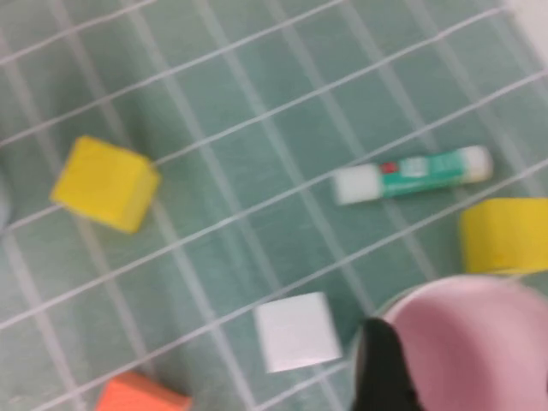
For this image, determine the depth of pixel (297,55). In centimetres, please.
32.7 centimetres.
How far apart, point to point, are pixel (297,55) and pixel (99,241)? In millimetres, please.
165 millimetres.
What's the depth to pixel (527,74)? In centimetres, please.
32.8 centimetres.
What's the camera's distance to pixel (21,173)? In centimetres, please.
30.3 centimetres.
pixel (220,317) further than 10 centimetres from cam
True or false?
True.
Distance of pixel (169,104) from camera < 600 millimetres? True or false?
True.
